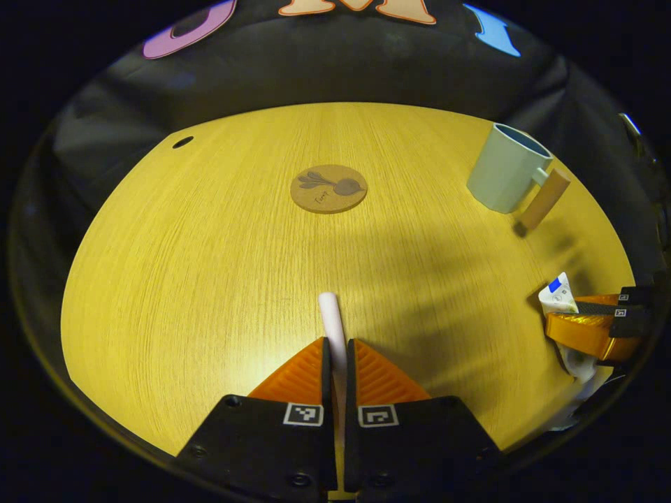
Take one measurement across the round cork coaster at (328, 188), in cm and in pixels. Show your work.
Actual size: about 7.6 cm
Edge pixels: (290, 189), (367, 189)
Size in the image = 367 - 290 = 77 px
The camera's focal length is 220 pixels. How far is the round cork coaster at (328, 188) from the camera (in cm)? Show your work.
Distance = focal length * actual size / size in the image = 220 * 7.6 / 77 = 21.7 cm
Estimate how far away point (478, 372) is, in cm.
11.9
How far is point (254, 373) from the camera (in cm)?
12.2
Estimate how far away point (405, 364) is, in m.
0.128
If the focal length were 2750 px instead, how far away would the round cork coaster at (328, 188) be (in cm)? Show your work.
Distance = focal length * actual size / size in the image = 2750 * 7.6 / 77 = 271.4 cm
